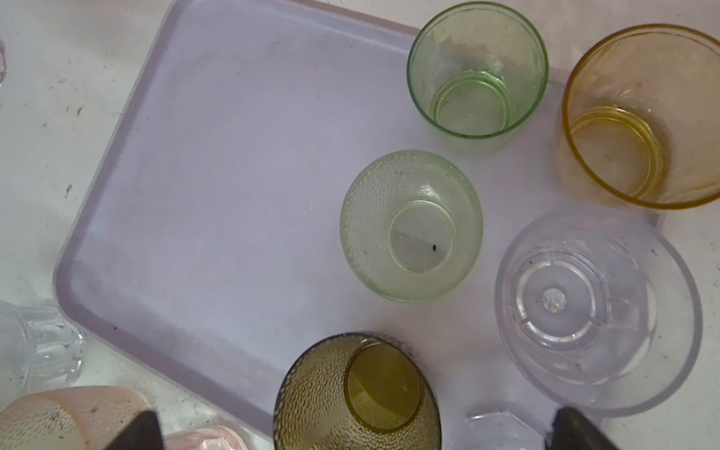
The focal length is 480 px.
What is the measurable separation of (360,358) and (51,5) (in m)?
0.400

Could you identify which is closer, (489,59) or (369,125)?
(489,59)

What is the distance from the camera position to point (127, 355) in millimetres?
347

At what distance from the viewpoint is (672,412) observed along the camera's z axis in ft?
0.951

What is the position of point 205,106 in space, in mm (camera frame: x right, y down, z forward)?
(-123, -89, 365)

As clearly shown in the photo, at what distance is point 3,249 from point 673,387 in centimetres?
46.5

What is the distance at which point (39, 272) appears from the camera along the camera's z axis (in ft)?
1.260

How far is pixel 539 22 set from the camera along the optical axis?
1.061 ft

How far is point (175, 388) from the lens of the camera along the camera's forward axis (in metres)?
0.351

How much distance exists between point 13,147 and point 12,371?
19.2 centimetres

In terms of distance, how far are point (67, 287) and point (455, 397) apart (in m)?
0.295

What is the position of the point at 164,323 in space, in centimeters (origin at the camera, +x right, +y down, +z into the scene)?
(-14.2, 6.4, 35.4)

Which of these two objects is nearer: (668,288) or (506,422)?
(668,288)

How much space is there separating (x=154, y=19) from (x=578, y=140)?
1.135 ft

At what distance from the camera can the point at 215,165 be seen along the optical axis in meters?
0.358

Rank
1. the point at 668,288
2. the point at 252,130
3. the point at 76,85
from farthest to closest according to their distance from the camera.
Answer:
the point at 76,85, the point at 252,130, the point at 668,288

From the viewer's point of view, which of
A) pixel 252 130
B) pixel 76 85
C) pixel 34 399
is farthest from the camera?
pixel 76 85

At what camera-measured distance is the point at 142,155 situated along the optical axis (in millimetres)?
371

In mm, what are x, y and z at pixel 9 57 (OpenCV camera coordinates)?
(-320, -144, 414)

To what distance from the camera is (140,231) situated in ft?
1.199

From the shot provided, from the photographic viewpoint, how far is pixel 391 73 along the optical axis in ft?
1.109

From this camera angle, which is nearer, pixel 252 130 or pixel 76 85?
pixel 252 130

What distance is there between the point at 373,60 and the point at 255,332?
0.200m
